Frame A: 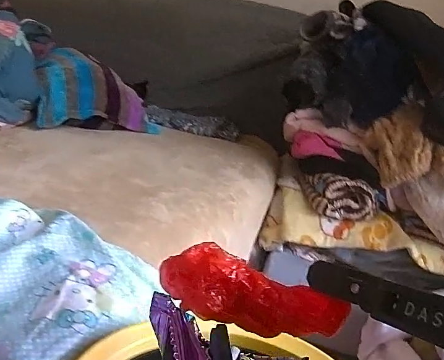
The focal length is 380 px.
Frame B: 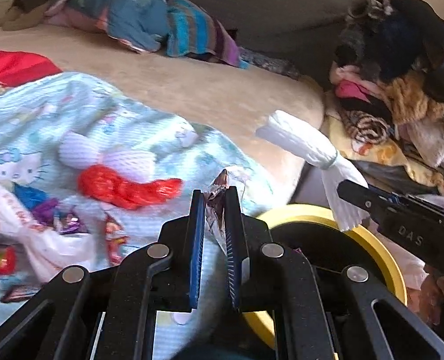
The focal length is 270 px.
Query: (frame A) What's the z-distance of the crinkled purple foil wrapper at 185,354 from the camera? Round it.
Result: 11 cm
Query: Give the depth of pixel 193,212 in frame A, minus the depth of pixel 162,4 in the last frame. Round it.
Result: -29 cm
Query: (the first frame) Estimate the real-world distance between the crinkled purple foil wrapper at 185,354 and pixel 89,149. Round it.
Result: 90 cm
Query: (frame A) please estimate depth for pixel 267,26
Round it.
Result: 155 cm
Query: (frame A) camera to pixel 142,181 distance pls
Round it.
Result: 78 cm
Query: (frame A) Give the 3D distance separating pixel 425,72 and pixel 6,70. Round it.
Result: 114 cm
